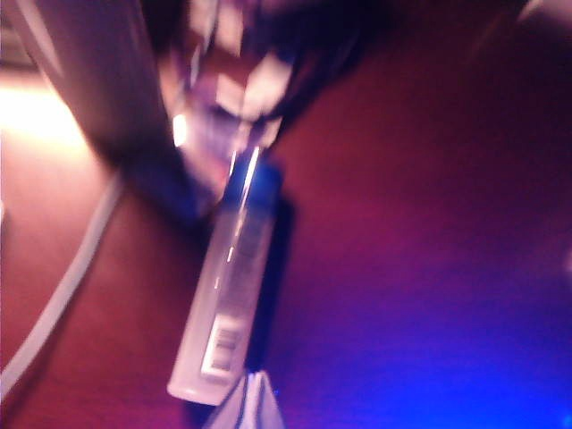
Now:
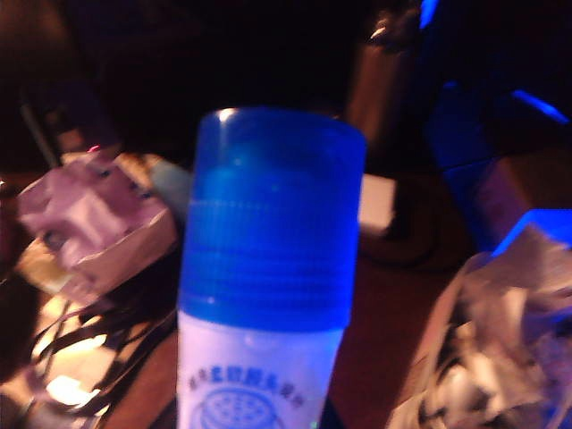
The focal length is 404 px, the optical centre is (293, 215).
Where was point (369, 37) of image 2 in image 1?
out of view
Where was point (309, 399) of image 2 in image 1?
moved
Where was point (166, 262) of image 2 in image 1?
out of view
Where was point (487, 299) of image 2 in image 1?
out of view
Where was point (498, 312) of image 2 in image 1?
out of view
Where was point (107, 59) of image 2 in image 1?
out of view
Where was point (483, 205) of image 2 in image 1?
out of view
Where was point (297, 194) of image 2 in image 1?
moved
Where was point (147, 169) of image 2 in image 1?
out of view
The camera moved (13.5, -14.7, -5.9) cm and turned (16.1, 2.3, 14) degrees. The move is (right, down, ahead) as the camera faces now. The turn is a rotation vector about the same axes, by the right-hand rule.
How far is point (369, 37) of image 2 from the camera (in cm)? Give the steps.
Same point in image 1: out of view, so can't triangulate
Estimated depth ≈ 44.7 cm
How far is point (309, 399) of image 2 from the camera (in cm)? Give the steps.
Same point in image 1: it moved, so can't triangulate
Estimated depth ≈ 7.5 cm
